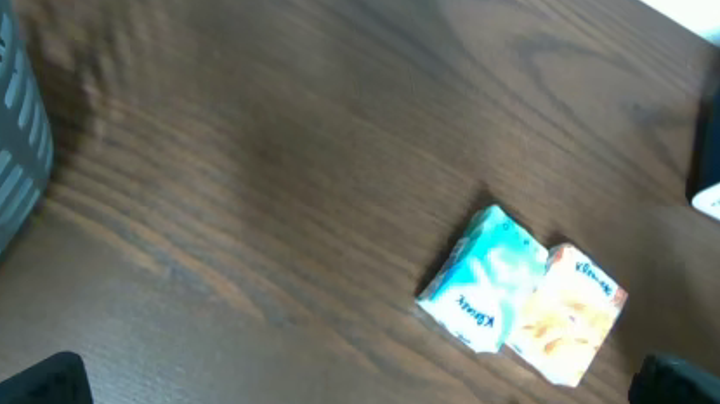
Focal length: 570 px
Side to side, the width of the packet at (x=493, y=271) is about 5 centimetres.
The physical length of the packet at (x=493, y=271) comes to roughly 8 centimetres.
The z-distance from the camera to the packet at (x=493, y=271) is 33 centimetres.
